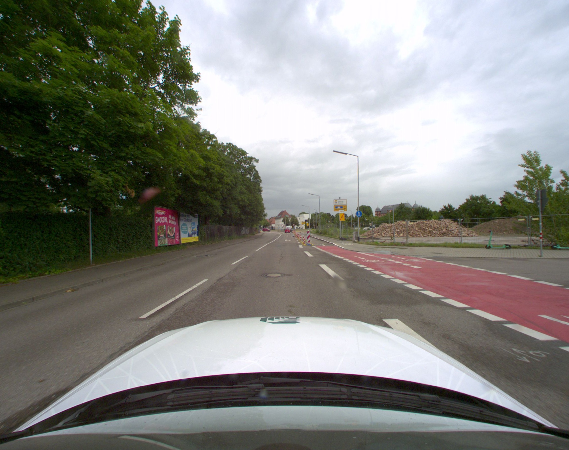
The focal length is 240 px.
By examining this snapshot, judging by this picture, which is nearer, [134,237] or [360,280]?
[360,280]

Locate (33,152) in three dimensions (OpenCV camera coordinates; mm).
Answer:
(-7094, -2023, 6565)

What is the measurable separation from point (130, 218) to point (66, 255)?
4.84 meters

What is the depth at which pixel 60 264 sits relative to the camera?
8293 mm

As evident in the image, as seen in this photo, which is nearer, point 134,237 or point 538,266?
point 538,266

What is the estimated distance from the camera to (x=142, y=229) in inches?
554

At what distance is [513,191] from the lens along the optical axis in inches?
685

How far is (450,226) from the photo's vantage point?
32.4 metres

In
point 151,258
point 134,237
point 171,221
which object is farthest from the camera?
point 171,221

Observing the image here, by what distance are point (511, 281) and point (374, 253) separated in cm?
785

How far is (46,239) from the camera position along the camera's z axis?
8.21m

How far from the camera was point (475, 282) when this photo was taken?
21.0 ft

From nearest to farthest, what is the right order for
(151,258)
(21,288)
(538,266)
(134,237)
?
(21,288) → (538,266) → (151,258) → (134,237)

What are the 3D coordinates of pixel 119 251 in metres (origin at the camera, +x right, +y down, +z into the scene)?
(-8.40, 1.34, 11.93)

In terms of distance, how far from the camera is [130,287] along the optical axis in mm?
6307

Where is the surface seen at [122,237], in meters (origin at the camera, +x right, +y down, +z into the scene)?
(-8.51, 0.63, 12.32)

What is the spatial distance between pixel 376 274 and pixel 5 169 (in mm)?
11037

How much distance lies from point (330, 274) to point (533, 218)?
16849 millimetres

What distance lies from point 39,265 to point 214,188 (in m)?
11.9

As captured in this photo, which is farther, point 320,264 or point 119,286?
point 320,264

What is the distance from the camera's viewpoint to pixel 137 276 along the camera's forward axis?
26.1 feet

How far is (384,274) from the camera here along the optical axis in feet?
25.0

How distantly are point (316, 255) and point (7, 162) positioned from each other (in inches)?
478
